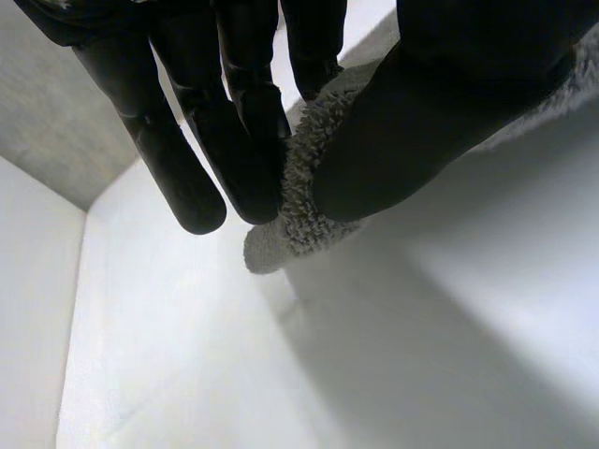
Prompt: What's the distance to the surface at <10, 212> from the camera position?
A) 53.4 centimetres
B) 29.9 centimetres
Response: A) 53.4 centimetres

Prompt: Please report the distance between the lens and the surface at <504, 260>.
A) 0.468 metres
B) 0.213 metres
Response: B) 0.213 metres

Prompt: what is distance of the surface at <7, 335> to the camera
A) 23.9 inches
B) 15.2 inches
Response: B) 15.2 inches

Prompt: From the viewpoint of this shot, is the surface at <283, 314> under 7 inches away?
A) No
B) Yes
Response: A) No

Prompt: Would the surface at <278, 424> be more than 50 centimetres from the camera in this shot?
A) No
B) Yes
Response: A) No

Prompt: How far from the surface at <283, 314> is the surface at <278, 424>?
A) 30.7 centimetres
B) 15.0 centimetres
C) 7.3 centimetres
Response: C) 7.3 centimetres

